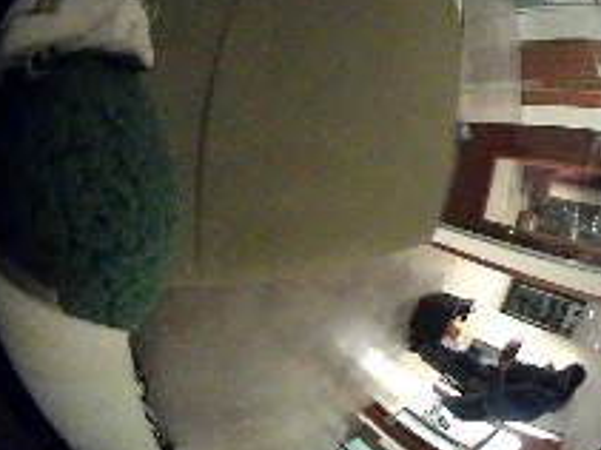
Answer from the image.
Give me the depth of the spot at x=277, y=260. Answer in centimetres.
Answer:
Roughly 32.0 centimetres.
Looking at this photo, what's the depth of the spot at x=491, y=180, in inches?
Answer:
The depth is 38.2 inches.
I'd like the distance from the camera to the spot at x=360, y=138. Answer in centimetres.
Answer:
It's about 30.7 centimetres away.
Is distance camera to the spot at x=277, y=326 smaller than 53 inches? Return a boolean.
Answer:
true
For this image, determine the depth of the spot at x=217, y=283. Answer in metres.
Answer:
That's 0.293 metres.
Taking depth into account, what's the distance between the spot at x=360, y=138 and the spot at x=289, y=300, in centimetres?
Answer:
I get 79.2 centimetres.
